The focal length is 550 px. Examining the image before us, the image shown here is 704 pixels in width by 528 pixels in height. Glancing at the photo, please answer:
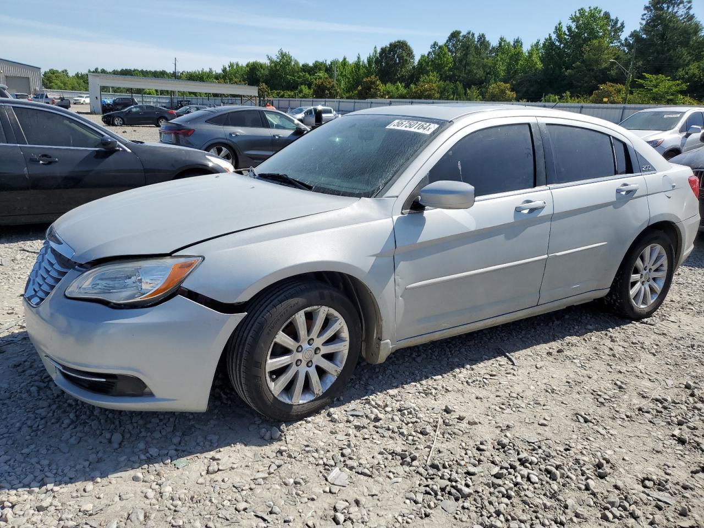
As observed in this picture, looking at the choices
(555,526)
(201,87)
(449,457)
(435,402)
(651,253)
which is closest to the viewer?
(555,526)

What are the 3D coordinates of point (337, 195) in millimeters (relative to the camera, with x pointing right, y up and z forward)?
(-83, 392, 3160)

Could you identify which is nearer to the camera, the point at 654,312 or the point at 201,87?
the point at 654,312

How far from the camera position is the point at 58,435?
275cm

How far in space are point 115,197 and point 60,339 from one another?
1.30 m

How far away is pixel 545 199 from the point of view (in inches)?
142

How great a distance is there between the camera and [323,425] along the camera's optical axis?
294cm

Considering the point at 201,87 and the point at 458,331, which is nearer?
the point at 458,331

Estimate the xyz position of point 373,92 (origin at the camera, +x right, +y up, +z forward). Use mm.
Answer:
(2804, 22763, 73125)

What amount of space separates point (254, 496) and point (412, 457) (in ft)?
2.57

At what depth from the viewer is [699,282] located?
19.0 ft

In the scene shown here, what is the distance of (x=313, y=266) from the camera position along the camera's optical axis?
8.96 ft

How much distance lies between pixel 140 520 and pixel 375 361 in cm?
144

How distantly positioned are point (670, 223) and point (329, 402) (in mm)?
3182

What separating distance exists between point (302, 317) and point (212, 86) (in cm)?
5368

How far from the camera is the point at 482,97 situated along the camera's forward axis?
7275 cm

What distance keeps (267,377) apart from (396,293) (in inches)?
32.9

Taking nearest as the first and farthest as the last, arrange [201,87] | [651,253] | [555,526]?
[555,526]
[651,253]
[201,87]

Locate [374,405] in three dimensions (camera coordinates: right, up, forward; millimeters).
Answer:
(130, -808, 3150)

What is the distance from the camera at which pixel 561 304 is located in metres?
3.93

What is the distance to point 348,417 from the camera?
3021 millimetres

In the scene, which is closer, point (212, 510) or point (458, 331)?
point (212, 510)

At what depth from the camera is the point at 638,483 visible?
2580 mm
